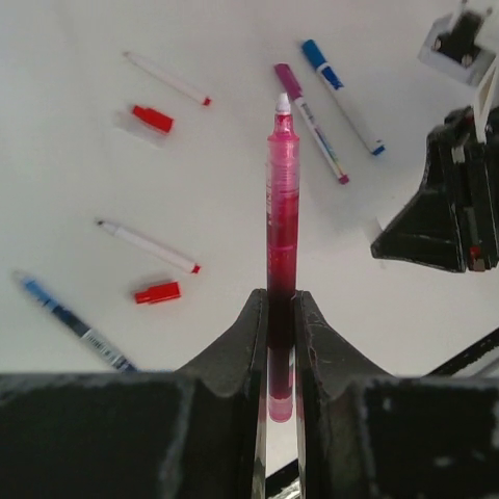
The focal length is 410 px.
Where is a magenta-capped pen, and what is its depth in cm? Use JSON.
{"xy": [284, 73], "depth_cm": 41.2}
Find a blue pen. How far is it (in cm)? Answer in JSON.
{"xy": [325, 72], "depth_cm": 43.0}
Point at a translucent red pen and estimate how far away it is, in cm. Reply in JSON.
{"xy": [284, 140], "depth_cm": 10.7}
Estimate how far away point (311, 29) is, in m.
0.451
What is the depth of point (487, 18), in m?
0.210
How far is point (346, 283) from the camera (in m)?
0.388
